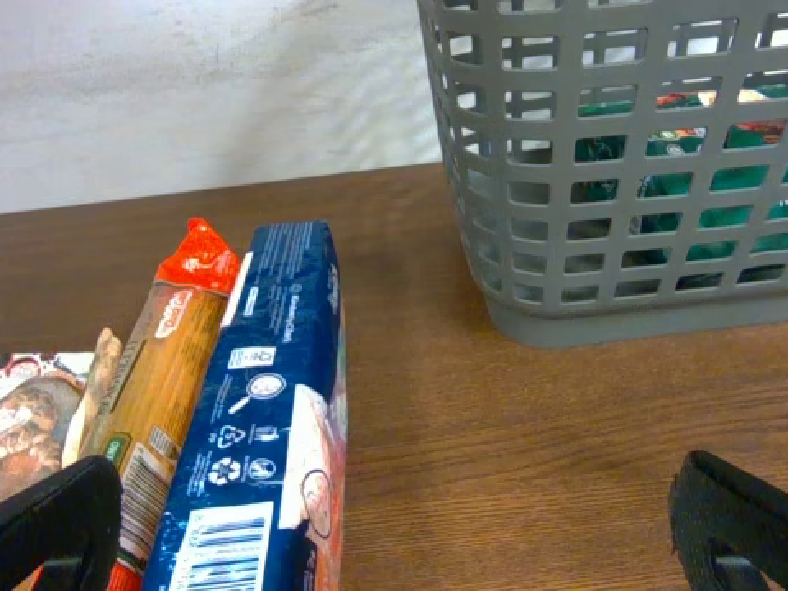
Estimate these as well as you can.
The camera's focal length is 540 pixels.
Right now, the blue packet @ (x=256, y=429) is 15 cm from the gripper tips.
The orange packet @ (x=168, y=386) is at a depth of 27 cm.
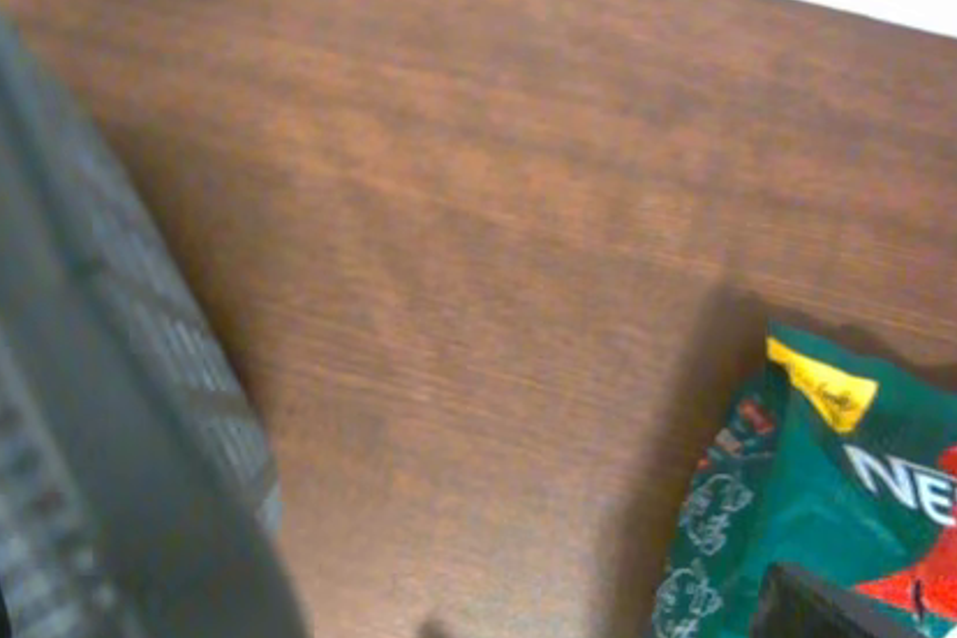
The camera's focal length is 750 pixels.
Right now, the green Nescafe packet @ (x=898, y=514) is 28 cm from the gripper tips.
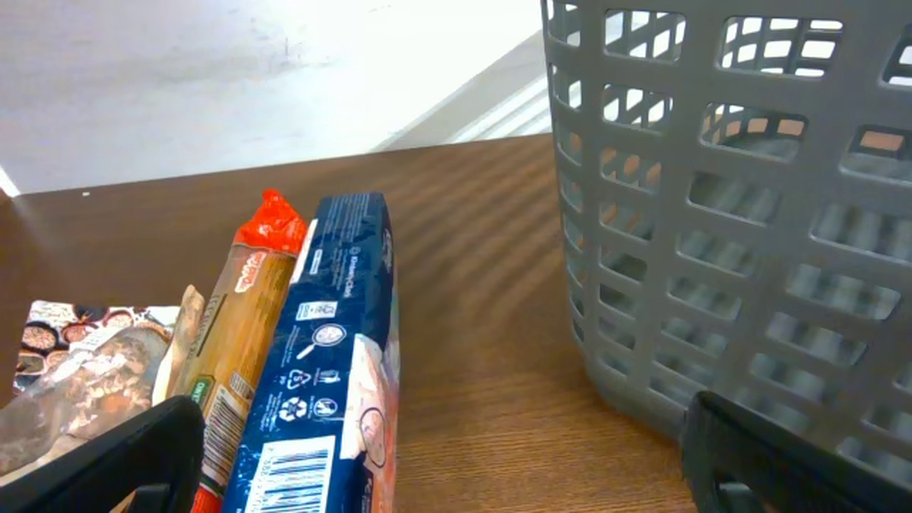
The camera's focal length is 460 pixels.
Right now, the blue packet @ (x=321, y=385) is 14 cm from the gripper tips.
